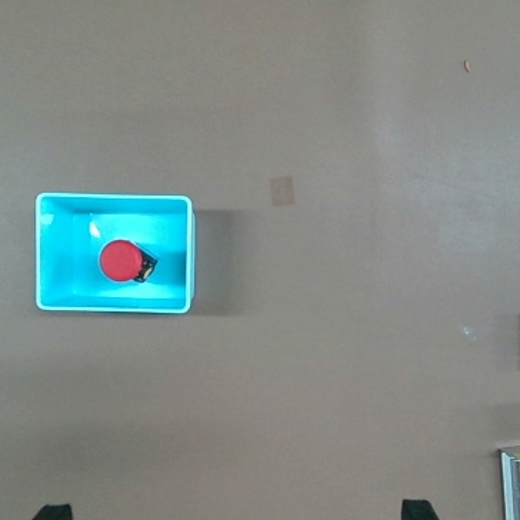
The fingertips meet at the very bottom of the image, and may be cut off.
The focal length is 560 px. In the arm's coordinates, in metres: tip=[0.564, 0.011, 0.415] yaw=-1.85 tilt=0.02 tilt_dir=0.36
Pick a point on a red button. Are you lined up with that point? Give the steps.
Red button: pixel (120, 257)
Where the gripper would land: (271, 335)
Error right in the picture: about -0.134 m
Error up in the picture: about 0.083 m
Picture right, in the arm's axes = (cos(yaw), sin(yaw)) = (cos(-1.85), sin(-1.85)) = (-0.276, -0.961)
Picture up, in the arm's axes = (-sin(yaw), cos(yaw)) = (0.961, -0.276)
Move = error right * picture right + error up * picture up = -0.134 * (-0.276, -0.961) + 0.083 * (0.961, -0.276) = (0.117, 0.106) m
Target = tip + move = (0.564, 0.011) + (0.117, 0.106) = (0.681, 0.117) m
Distance to move = sqrt(0.117^2 + 0.106^2) = 0.158 m
Lined up (within 0.02 m)? 0.158 >= 0.02, so no
